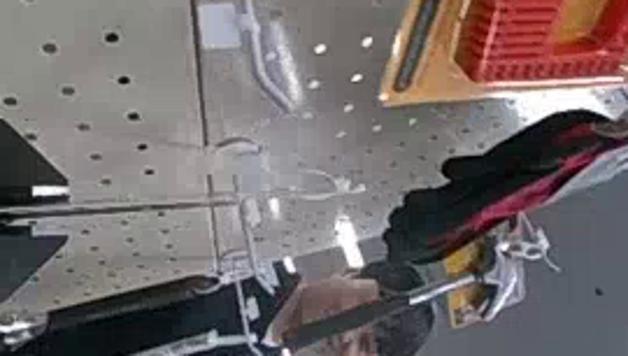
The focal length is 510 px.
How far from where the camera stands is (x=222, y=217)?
419mm

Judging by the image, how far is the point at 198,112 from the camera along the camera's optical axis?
0.30 m

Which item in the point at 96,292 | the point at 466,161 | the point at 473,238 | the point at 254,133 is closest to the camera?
the point at 466,161

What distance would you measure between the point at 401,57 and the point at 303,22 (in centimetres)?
9.9

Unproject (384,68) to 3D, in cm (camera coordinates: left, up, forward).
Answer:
(-4.3, 6.8, 32.9)

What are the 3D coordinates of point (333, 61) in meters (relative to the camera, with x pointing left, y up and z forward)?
(-0.011, 0.069, 0.308)

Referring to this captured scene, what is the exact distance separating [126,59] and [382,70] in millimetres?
158

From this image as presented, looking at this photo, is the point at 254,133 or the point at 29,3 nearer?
the point at 29,3

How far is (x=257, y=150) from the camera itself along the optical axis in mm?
354

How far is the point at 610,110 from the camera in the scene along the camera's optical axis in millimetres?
466

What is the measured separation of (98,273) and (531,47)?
1.245ft

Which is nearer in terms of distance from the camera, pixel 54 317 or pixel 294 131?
pixel 54 317

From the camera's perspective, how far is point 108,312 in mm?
280

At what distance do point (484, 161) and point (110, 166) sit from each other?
0.770ft

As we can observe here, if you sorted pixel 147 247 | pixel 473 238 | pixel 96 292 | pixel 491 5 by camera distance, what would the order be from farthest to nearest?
pixel 96 292 → pixel 147 247 → pixel 473 238 → pixel 491 5

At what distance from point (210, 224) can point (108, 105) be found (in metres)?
0.17

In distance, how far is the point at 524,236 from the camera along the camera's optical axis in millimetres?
533

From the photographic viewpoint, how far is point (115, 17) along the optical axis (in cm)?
23.2

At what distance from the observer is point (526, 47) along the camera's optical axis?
196 mm

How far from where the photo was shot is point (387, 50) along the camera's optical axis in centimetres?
31.6

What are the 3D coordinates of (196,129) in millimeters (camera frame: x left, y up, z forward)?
(75, 31, 317)

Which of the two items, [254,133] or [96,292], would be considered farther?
[96,292]

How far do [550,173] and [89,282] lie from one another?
379mm
